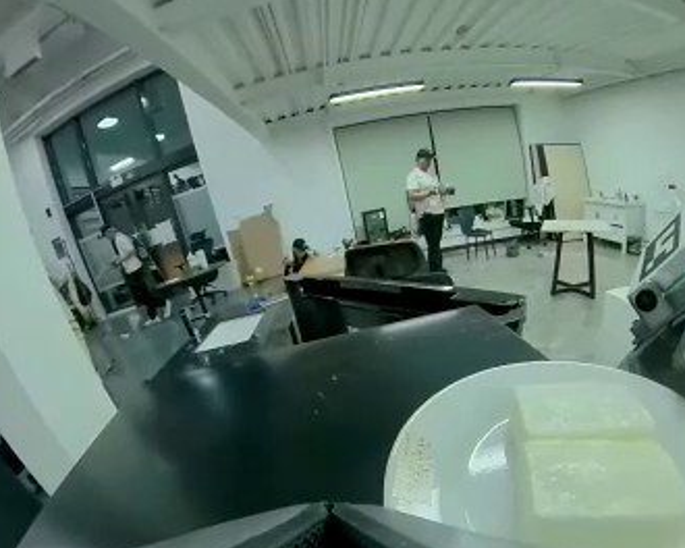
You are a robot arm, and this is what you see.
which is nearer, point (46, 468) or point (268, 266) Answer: point (46, 468)
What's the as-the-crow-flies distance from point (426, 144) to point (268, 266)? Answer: 167.9 inches
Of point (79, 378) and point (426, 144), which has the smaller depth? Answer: point (79, 378)
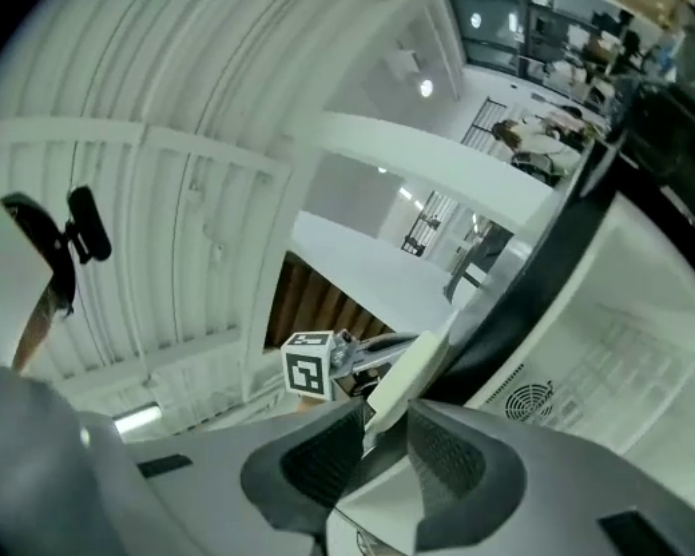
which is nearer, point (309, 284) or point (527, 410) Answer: point (527, 410)
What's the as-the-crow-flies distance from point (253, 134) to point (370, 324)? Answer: 107.0 inches
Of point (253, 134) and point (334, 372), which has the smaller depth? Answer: point (334, 372)
